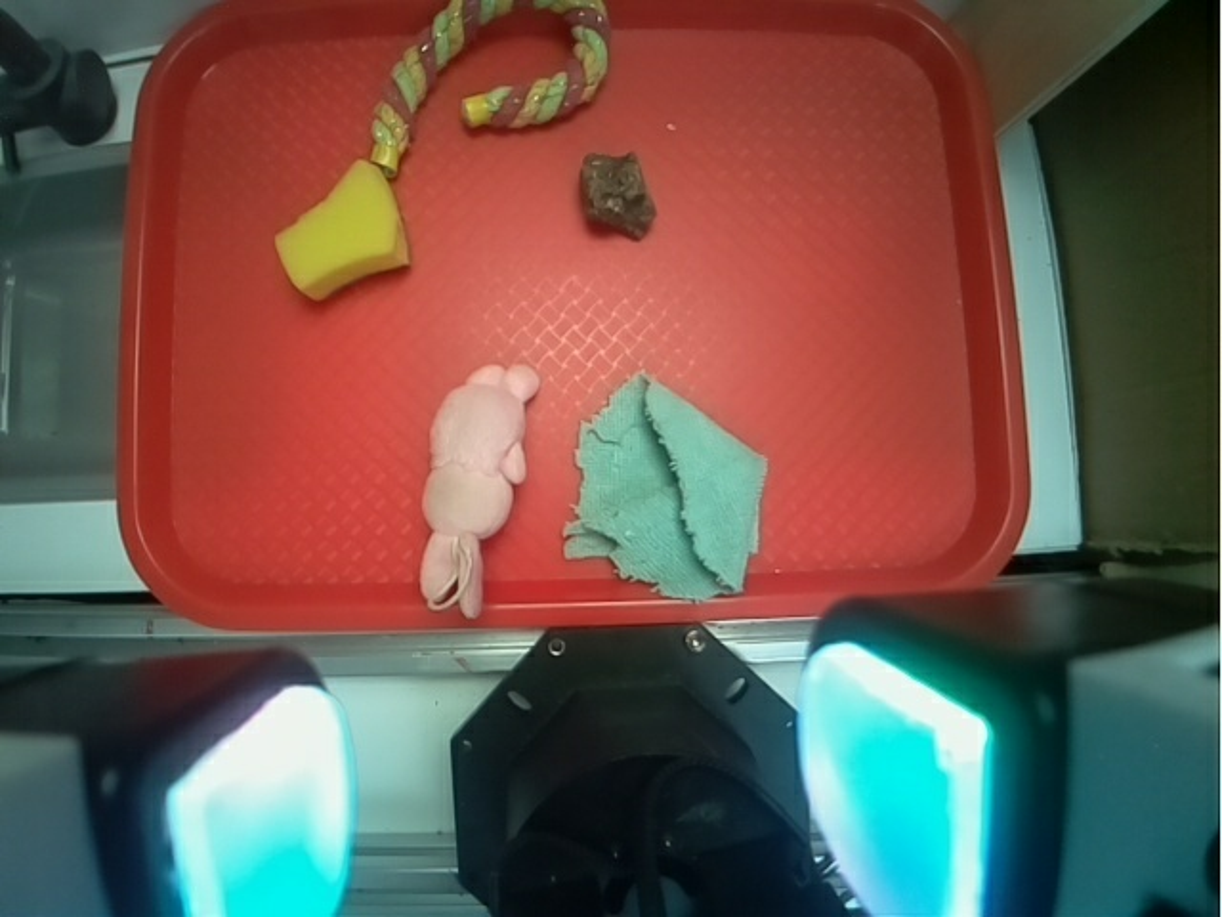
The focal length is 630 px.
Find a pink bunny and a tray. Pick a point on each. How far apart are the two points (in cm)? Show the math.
Pink bunny: pixel (468, 490), depth ~ 24.7 cm
Tray: pixel (212, 478), depth ~ 28.0 cm
Offset in the image plane ~ 12.3 cm
Depth offset = 28.0 - 24.7 = 3.3 cm
Straight-line distance = sqrt(offset in the image plane**2 + depth offset**2) = sqrt(12.3**2 + 3.3**2) = 12.7 cm
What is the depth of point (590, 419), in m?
0.288
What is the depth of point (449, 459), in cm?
25.0
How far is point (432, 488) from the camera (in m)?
0.251
